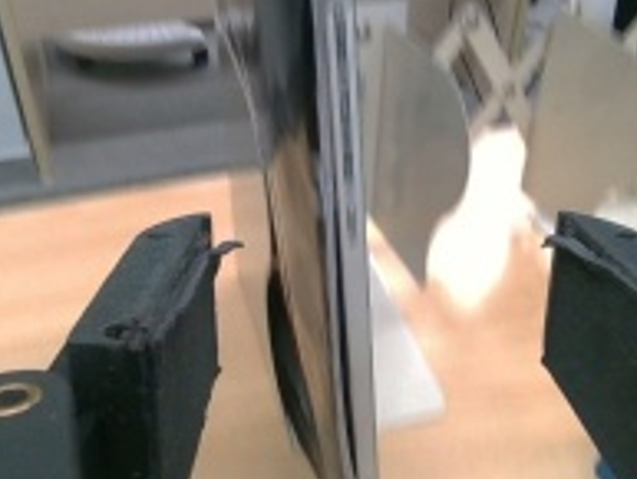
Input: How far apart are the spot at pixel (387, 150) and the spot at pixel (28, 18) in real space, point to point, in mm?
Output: 1273 millimetres
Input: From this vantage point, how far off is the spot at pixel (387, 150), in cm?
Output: 41.8 centimetres
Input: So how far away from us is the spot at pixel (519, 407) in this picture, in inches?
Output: 14.8 inches
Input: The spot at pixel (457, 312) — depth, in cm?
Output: 43.1 centimetres
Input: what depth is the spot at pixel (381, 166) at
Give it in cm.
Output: 43.1 centimetres
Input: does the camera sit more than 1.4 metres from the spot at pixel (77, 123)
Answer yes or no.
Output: yes
